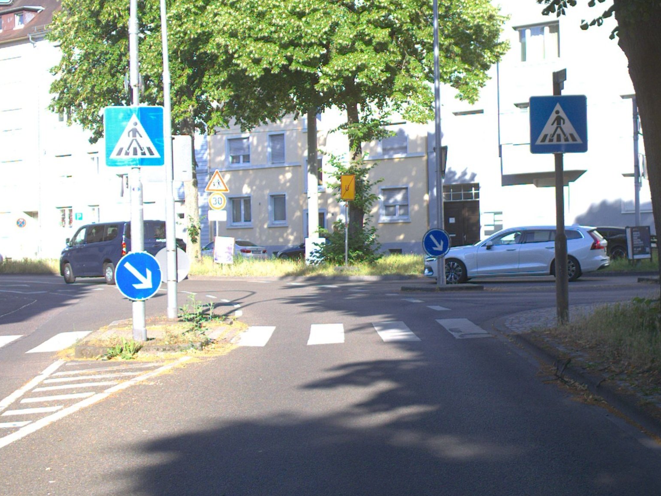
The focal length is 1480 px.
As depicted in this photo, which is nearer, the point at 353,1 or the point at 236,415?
the point at 236,415

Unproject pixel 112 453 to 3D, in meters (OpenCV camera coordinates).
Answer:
(-1.48, 1.38, 10.02)

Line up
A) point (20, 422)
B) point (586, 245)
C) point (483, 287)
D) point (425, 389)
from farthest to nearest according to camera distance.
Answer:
point (586, 245) → point (483, 287) → point (425, 389) → point (20, 422)

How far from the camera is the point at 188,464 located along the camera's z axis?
9.63 meters

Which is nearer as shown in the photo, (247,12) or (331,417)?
(331,417)

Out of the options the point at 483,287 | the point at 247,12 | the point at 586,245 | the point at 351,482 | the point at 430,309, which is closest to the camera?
the point at 351,482

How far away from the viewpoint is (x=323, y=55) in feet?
141

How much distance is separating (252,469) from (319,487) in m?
0.70

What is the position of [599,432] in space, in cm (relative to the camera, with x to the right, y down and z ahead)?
(199, 136, 1095)

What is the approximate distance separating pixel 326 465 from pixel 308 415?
8.26 feet

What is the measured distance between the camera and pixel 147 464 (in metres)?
9.51

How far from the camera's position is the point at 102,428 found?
11249 mm

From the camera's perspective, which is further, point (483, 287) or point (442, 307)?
point (483, 287)

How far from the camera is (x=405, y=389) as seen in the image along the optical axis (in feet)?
45.4

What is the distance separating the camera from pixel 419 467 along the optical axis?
9431 millimetres

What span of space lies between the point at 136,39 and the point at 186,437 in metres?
40.3

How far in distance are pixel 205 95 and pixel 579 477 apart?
40724 mm

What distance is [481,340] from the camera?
19014 mm

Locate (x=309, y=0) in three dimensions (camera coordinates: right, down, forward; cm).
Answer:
(-62, -720, 4325)

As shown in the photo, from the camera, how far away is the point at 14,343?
20795 millimetres

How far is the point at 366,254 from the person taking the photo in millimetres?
45574

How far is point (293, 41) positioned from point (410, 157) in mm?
23546

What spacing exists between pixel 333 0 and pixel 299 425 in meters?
33.9
